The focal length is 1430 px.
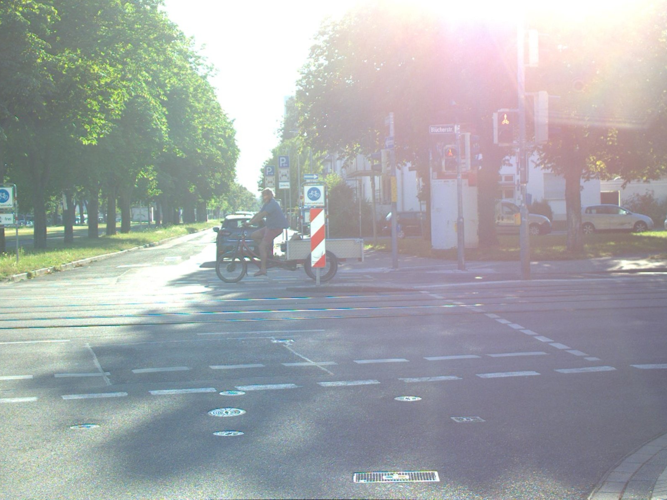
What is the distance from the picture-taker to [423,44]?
123 ft

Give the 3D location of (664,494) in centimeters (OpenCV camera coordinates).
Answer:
(178, 130, 769)

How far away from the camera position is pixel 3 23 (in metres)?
37.5

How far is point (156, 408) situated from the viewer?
35.8 feet

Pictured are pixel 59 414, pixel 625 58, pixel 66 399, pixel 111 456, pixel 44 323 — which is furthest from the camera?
pixel 625 58

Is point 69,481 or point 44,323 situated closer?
point 69,481

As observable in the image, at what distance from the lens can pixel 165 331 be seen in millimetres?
16755

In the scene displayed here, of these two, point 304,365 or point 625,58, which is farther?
point 625,58

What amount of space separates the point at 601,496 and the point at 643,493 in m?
0.23

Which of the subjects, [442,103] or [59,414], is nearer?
[59,414]

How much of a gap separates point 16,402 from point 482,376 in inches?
157

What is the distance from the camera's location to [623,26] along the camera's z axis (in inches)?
1248

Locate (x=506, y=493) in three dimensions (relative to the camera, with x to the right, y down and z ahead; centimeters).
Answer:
(95, 133, 785)

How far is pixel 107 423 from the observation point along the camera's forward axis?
33.8ft

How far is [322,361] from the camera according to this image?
13796 mm

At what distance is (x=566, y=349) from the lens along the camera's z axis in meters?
14.3

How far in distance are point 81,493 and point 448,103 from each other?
2977 cm

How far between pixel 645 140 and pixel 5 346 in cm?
3584

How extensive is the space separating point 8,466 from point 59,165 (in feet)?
174

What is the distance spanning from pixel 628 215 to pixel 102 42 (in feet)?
95.0

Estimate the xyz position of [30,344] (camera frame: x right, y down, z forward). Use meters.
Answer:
(-3.31, 1.03, 15.54)

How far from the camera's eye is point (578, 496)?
25.4 feet

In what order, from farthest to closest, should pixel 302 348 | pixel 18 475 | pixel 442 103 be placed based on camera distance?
pixel 442 103
pixel 302 348
pixel 18 475
